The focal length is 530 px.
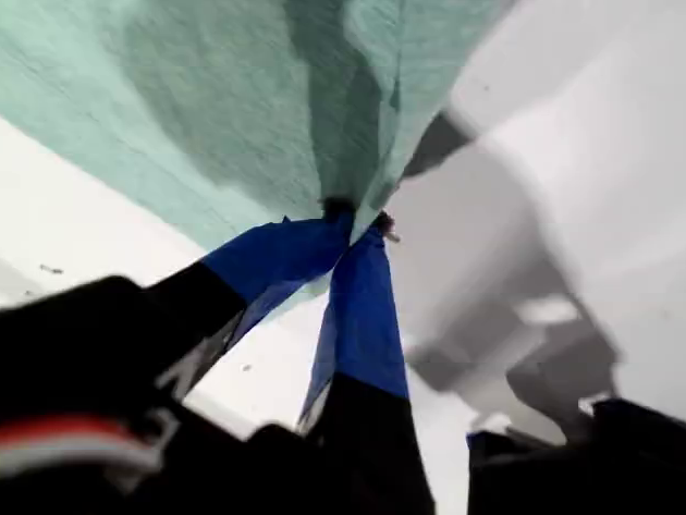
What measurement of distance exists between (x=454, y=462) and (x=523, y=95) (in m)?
0.203

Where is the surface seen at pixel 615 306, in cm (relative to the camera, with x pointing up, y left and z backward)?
(-1.6, -8.7, -17.2)

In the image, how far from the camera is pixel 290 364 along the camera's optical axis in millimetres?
246

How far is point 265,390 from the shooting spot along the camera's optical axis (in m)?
0.269

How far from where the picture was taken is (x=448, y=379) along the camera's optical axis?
0.740ft

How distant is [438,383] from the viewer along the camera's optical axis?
230 mm

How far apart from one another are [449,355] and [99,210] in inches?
5.75

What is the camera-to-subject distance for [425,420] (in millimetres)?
254

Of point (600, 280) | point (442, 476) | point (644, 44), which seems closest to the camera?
point (644, 44)

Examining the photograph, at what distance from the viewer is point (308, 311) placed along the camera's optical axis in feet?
0.703

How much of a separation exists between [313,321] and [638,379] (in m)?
0.122

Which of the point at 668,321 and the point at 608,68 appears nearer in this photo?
the point at 608,68

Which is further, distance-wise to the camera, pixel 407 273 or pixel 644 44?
pixel 407 273

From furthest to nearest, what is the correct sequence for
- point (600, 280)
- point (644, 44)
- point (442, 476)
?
point (442, 476), point (600, 280), point (644, 44)

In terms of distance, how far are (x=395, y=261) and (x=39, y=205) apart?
0.140 metres

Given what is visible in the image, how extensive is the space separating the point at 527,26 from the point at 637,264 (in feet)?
0.262

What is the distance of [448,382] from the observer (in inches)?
8.95

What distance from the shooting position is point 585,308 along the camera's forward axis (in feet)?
0.579

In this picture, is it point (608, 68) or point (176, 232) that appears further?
point (176, 232)

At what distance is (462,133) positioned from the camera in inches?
5.57

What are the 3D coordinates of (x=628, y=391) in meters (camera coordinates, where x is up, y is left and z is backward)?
(-0.050, -0.106, -0.200)

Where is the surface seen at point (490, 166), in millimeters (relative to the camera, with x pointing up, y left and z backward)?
(25, -40, -147)

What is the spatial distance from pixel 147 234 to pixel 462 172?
0.402 ft
